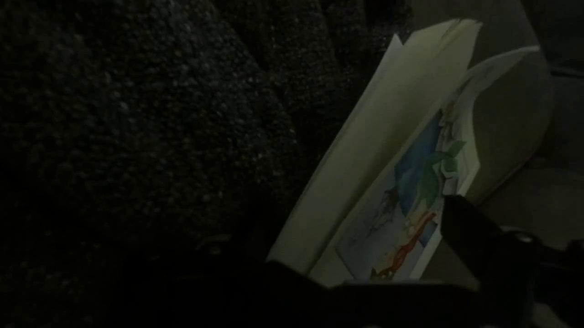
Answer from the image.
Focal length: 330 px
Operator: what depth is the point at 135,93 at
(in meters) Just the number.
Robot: 0.114
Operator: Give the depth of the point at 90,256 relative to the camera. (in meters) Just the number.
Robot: 0.109
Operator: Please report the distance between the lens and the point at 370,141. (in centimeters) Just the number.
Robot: 15.2
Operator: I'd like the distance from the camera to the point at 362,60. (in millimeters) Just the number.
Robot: 196
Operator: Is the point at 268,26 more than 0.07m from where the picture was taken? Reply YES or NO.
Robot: YES
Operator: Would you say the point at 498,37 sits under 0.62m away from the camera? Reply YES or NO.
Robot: YES
